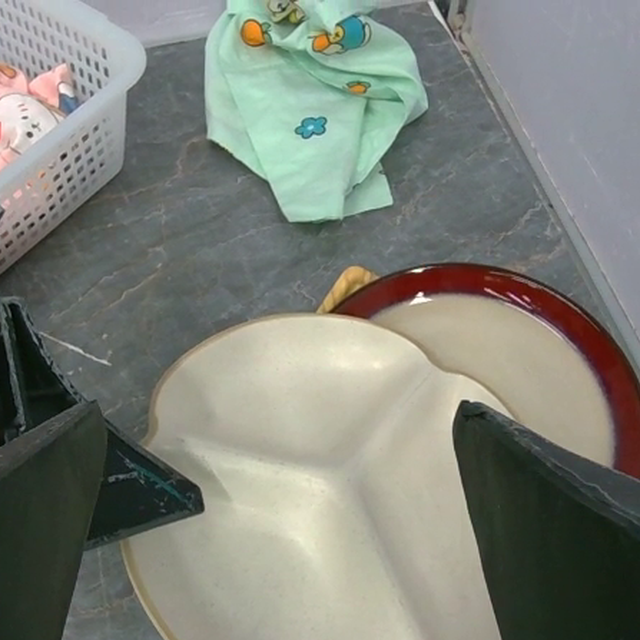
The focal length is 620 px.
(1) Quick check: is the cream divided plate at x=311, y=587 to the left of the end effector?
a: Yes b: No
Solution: b
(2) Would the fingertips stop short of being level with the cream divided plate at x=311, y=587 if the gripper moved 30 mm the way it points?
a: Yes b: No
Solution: b
